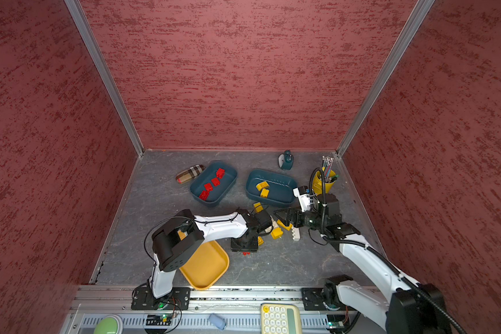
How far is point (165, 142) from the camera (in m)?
1.24
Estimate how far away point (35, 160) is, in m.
0.60
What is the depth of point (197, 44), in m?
0.83
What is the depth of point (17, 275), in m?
0.55
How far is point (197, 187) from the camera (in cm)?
106.7
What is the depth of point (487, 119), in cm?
56.0
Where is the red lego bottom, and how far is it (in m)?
(220, 172), 1.107 m
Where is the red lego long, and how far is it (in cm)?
(204, 194), 101.9 cm
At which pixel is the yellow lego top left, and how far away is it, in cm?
(264, 185), 107.5 cm
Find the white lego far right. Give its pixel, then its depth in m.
(295, 231), 0.906 m
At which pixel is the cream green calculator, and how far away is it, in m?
(281, 324), 0.687 m
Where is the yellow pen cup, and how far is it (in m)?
(317, 182), 0.983 m
